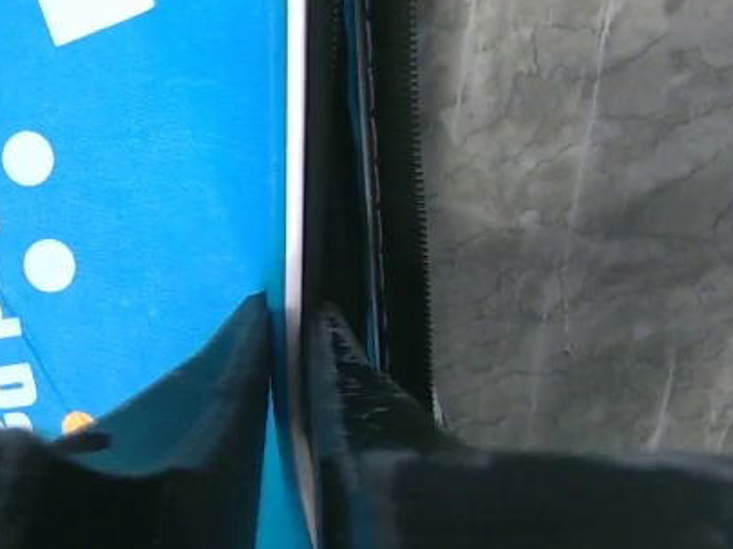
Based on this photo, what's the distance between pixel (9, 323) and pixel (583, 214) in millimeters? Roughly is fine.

132

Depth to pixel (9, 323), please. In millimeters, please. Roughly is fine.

156

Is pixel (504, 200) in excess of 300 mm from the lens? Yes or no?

no

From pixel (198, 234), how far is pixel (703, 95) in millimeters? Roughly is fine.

112

